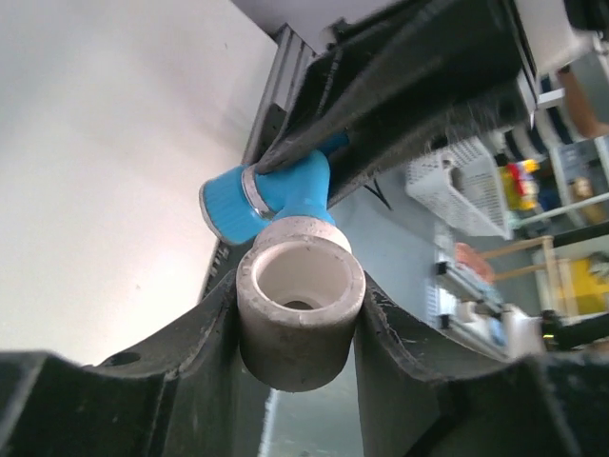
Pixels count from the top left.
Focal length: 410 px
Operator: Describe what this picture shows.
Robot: Black gripper fingers hold a hollow white and blue pipe-like part beside a pale tabletop, with a cluttered room in the background.
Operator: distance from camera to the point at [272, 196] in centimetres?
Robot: 18.9 cm
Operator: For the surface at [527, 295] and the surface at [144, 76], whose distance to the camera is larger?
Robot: the surface at [527, 295]
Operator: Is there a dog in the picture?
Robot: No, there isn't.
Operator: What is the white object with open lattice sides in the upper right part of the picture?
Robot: It is a white plastic basket.
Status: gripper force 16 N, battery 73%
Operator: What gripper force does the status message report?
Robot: 16 N
